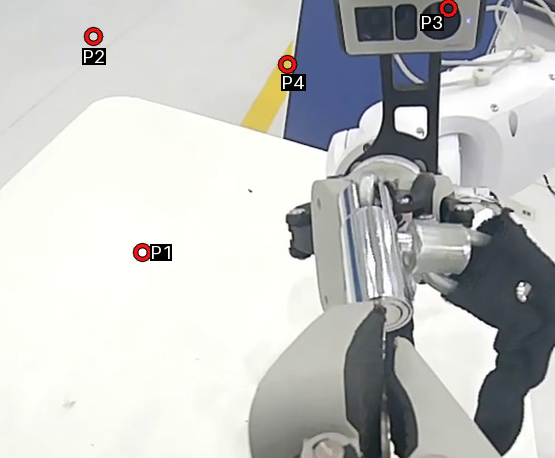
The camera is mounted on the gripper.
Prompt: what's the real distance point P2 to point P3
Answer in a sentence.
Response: From point P2 to point P3 it is 2.362 meters.

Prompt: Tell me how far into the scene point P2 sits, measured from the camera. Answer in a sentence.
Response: The depth of point P2 is 2.345 meters.

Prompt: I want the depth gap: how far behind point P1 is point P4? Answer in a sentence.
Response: The difference in camera distance, point P4 minus point P1, is 1.869 meters.

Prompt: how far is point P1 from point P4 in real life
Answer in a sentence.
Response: Point P4 and point P1 sit about 2.023 meters from each other.

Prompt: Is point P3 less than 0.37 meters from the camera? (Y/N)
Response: Y

